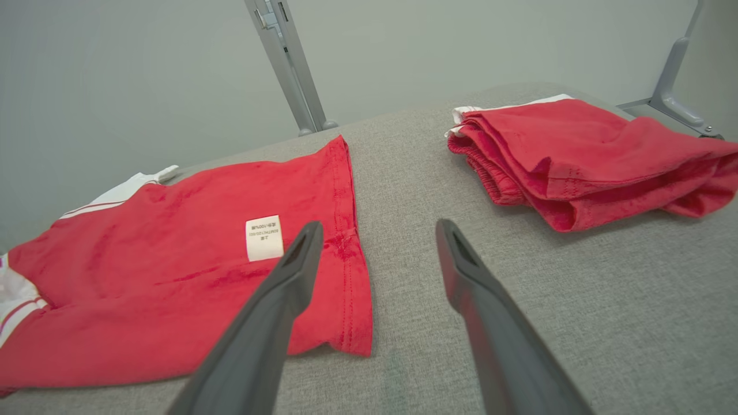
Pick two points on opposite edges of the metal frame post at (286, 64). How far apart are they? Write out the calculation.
Physical size: about 7.1 cm
Edges: (274, 70), (305, 57)
Apparent size = sqrt((305 - 274)^2 + (70 - 57)^2) = 34 px
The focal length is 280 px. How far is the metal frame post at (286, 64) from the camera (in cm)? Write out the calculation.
Depth = focal length * physical size / apparent size = 280 * 7.1 / 34 = 58.5 cm
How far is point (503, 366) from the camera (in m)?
0.06
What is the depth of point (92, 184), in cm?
67.2
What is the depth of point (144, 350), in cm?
18.5
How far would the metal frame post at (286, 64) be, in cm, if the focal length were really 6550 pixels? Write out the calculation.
Depth = focal length * physical size / apparent size = 6550 * 7.1 / 34 = 1367.8 cm
